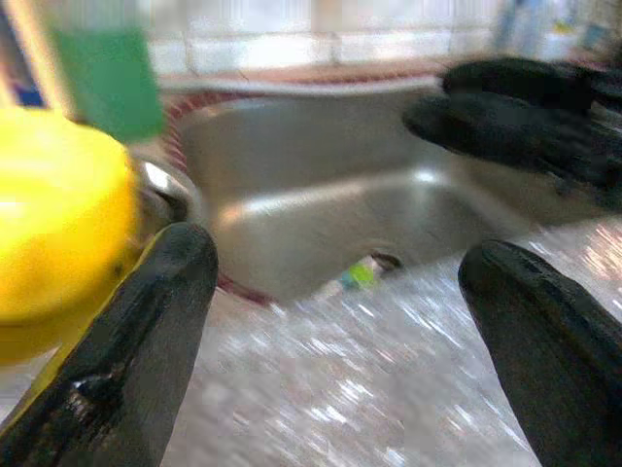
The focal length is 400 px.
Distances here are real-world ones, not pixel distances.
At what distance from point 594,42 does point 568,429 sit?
78.8cm

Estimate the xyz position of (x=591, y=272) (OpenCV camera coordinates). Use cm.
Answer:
(12.6, 1.8, 17.6)

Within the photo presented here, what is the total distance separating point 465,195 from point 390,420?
46.6 cm

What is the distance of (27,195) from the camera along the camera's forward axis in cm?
14.5

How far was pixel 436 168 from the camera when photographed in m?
0.56

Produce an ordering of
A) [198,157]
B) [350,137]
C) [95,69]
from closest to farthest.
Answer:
[95,69]
[198,157]
[350,137]

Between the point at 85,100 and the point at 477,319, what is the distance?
1.020 ft

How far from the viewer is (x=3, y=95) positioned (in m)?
0.27

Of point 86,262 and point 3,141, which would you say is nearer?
point 86,262

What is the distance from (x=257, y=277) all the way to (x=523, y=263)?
1.157ft

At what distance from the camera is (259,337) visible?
5.78 inches

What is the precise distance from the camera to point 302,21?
0.48 meters

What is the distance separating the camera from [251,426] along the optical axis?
0.12 m

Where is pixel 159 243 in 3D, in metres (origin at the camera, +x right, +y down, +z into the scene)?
(-0.034, 0.002, 0.087)

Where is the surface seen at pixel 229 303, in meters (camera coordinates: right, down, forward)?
(-0.039, 0.033, 0.184)

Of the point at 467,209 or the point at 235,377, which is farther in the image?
the point at 467,209

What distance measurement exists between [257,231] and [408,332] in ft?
1.11

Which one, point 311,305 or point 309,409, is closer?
point 309,409

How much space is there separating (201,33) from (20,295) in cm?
39.9

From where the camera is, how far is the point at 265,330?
0.15 meters

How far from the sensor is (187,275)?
0.08 meters

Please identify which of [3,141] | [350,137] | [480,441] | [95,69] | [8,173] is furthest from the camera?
[350,137]

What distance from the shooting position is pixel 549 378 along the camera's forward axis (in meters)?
0.07
